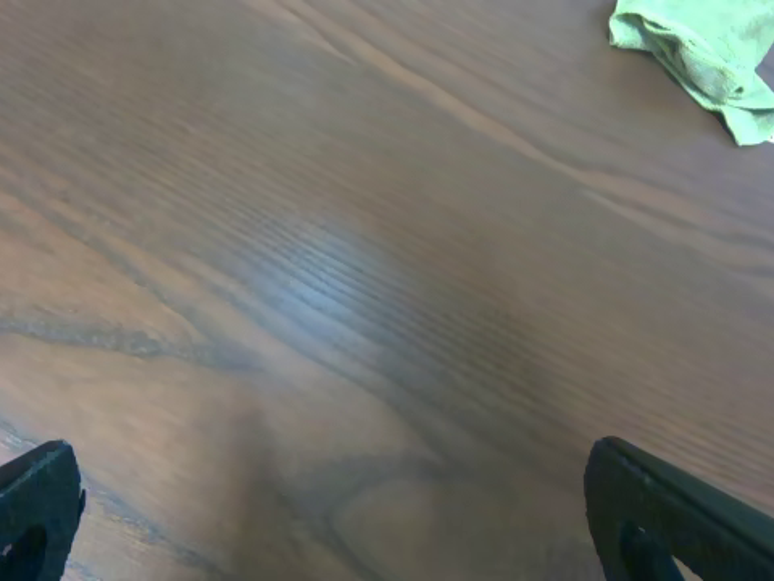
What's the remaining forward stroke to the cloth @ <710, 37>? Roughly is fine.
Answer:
about 0.32 meters
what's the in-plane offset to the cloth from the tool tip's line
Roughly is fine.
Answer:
right 0.26 meters; up 0.08 meters
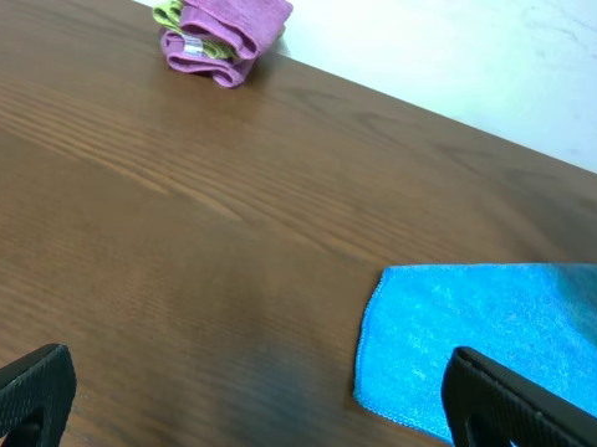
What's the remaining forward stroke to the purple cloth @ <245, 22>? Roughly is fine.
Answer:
about 0.39 meters
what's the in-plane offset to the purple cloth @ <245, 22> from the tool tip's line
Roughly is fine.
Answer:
left 0.01 meters; up 0.08 meters
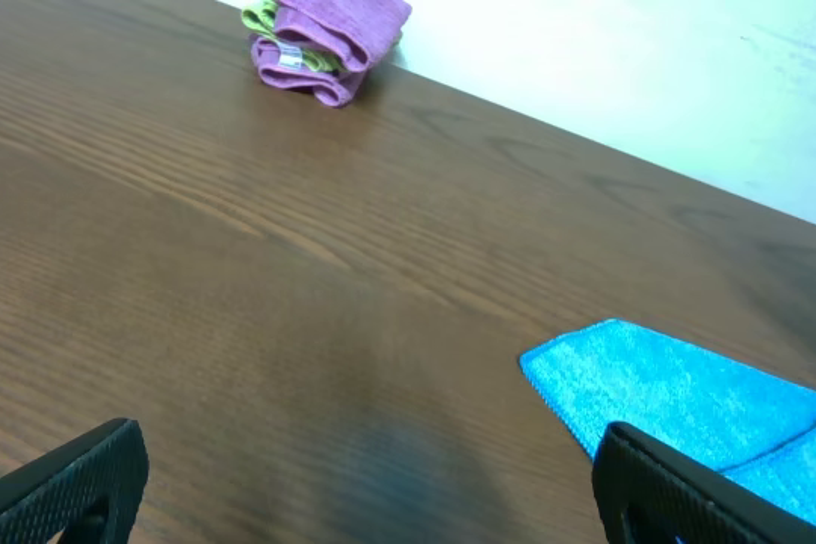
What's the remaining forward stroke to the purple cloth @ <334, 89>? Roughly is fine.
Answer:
about 0.42 meters
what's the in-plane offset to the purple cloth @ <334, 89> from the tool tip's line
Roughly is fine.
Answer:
left 0.03 meters; up 0.02 meters
